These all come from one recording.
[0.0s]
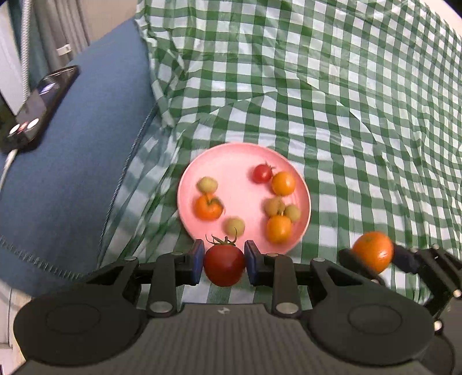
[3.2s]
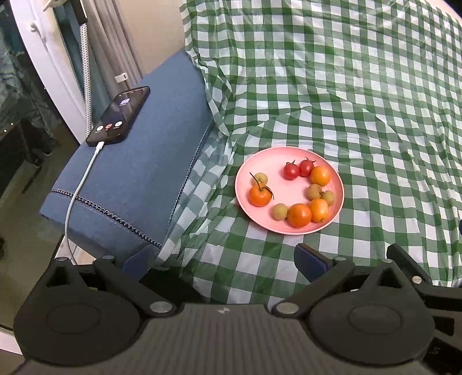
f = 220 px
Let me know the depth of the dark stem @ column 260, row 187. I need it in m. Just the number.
0.350

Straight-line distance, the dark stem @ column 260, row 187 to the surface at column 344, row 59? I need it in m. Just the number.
0.500

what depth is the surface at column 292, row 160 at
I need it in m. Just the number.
0.417

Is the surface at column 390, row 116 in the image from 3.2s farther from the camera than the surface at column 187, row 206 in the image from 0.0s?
yes

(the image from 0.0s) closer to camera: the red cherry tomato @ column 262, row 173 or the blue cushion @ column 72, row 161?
blue cushion

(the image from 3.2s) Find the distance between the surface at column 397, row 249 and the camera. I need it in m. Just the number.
0.113

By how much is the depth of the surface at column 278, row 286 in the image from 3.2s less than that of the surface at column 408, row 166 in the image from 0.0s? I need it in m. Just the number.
0.110

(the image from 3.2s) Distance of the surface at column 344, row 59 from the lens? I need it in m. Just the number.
0.471

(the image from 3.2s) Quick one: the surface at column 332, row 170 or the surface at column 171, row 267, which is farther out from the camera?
surface at column 332, row 170

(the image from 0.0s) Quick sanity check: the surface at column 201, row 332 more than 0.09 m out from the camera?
no

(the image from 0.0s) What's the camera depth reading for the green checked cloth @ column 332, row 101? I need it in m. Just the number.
0.435

